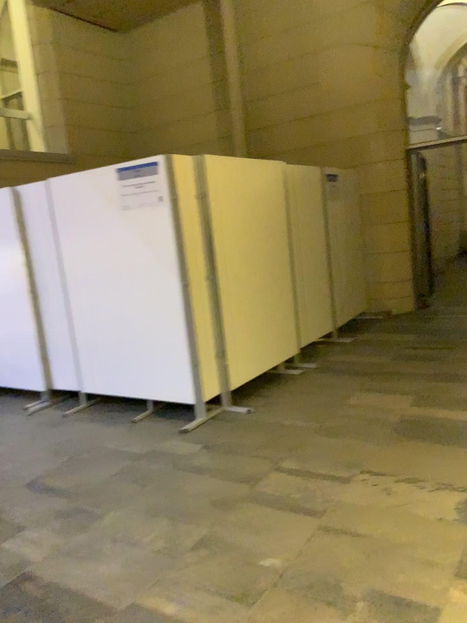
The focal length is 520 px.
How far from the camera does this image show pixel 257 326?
14.8 ft

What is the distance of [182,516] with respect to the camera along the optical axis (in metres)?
2.55

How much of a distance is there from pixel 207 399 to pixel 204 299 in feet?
2.50

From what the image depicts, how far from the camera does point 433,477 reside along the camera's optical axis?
264cm

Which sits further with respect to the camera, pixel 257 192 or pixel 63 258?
pixel 257 192

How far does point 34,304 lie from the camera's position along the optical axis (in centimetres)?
451

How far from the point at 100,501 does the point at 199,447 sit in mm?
761

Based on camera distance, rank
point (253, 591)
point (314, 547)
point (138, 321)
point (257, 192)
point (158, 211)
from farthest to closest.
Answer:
point (257, 192) > point (138, 321) > point (158, 211) > point (314, 547) > point (253, 591)

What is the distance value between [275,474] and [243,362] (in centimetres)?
152

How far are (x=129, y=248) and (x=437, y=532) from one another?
2.67 m

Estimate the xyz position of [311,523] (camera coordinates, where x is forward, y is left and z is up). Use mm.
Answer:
(2361, -359, -994)

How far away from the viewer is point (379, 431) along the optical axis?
3.29 m

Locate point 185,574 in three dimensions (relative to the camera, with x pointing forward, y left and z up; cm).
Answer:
(211, 19, -110)

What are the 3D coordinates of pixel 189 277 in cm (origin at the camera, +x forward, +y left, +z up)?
(383, 31, 20)

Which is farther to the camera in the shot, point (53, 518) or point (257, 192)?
point (257, 192)

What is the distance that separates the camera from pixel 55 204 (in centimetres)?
414

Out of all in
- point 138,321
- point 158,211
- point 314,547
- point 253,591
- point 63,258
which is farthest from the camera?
point 63,258

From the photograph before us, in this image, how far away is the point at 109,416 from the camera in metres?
4.09

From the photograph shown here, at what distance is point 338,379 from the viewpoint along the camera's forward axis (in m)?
4.43

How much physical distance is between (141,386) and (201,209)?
1441 mm

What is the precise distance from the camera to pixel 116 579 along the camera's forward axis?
6.97 feet

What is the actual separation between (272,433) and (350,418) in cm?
55
